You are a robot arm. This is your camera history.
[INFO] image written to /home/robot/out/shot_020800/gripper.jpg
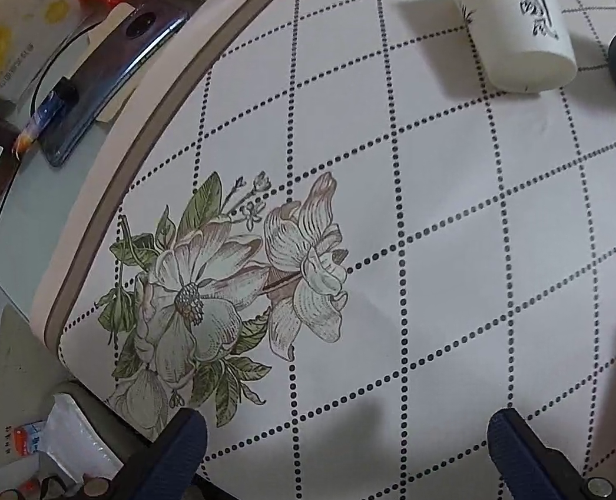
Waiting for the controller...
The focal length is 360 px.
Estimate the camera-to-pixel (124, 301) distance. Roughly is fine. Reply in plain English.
20 cm, roughly.
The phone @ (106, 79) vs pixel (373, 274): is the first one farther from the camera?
Yes
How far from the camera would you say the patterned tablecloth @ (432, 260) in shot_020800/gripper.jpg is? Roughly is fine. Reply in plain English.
The patterned tablecloth @ (432, 260) in shot_020800/gripper.jpg sits about 17 cm away.
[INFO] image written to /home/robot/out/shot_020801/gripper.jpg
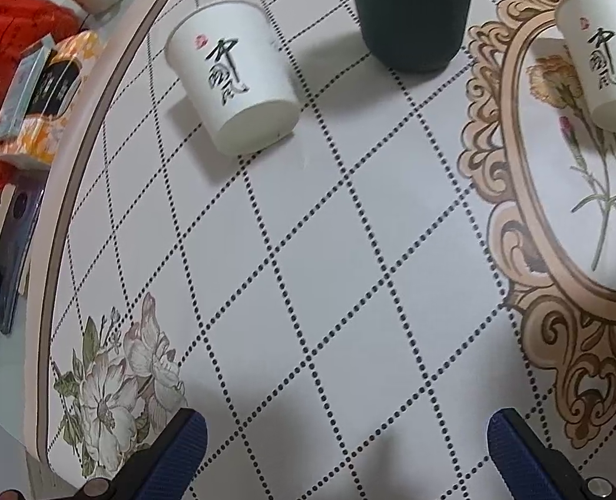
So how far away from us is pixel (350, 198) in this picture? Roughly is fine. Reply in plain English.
Pixel (350, 198) sits about 20 cm away.
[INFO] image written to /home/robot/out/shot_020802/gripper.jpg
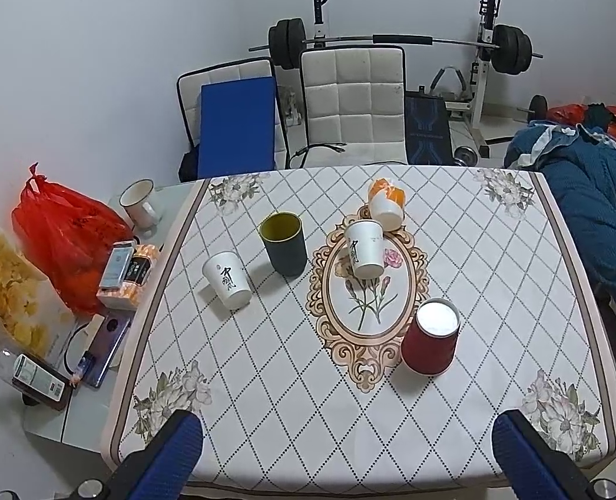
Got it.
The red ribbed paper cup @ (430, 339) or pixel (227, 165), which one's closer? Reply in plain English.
The nearer one is the red ribbed paper cup @ (430, 339).
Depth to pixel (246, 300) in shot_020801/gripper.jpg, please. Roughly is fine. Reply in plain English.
Its depth is about 20 cm.
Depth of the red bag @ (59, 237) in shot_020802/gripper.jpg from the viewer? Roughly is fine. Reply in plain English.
Looks like 60 cm.
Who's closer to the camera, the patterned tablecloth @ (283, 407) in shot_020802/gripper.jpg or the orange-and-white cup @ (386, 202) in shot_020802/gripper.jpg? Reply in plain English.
the patterned tablecloth
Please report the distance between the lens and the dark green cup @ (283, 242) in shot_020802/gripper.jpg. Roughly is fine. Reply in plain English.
57 cm.
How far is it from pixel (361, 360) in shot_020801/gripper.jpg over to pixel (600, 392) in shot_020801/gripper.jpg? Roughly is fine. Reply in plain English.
14 cm
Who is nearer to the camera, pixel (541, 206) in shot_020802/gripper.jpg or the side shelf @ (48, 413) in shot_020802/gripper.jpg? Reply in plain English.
The side shelf @ (48, 413) in shot_020802/gripper.jpg, it seems.
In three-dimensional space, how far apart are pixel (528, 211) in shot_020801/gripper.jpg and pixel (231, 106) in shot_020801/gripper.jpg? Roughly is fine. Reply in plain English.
About 17 cm, straight-line.
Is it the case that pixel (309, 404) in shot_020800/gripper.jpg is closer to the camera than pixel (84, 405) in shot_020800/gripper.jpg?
Yes
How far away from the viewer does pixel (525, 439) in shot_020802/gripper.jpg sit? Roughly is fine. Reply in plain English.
The camera is 8 cm from pixel (525, 439) in shot_020802/gripper.jpg.
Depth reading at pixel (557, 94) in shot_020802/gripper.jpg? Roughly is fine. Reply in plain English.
Its depth is about 202 cm.
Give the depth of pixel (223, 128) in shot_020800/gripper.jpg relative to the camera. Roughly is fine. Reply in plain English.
Roughly 20 cm from the viewpoint.
